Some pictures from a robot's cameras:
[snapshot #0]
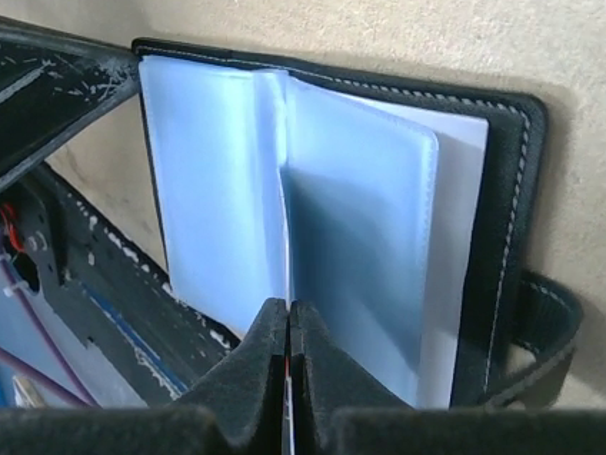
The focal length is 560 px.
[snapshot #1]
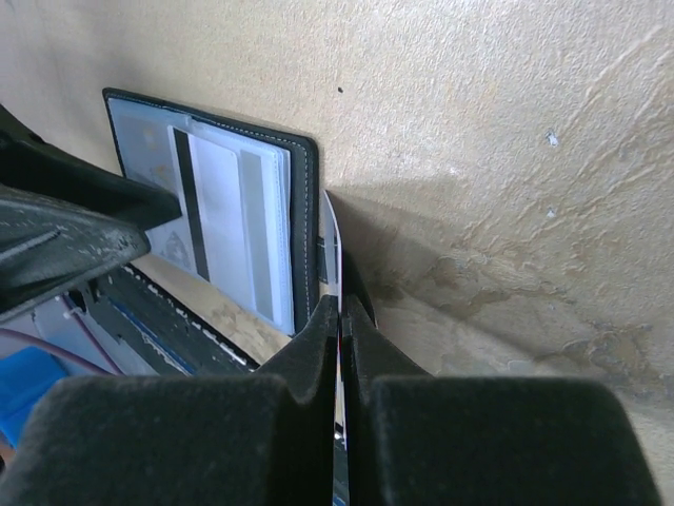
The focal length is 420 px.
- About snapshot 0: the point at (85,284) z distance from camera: 35 cm
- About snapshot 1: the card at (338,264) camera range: 16 cm
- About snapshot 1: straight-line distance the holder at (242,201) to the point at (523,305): 12 cm
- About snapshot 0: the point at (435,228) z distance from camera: 14 cm
